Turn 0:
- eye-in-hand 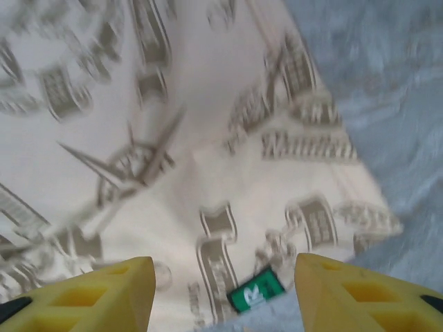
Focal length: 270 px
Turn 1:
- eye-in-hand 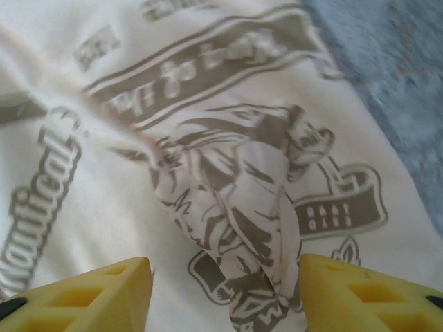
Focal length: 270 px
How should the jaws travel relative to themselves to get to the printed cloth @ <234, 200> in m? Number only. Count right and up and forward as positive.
(0.003, 0.024, 0.005)
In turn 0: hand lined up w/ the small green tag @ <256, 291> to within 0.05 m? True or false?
False
